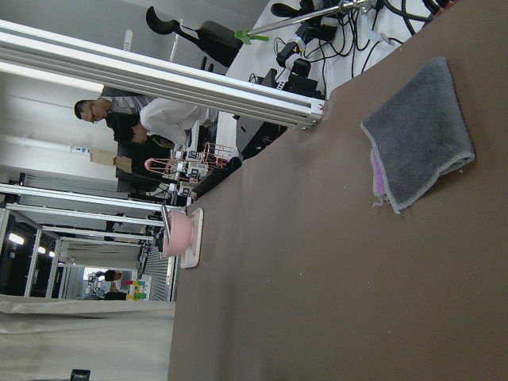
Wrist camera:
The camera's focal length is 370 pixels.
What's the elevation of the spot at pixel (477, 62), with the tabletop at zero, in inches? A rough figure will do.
0
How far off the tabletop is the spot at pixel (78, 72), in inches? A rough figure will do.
14
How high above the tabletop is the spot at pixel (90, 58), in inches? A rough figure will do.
14
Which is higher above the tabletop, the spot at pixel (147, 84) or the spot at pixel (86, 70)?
spot at pixel (86, 70)
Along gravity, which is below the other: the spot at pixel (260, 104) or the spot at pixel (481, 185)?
spot at pixel (481, 185)
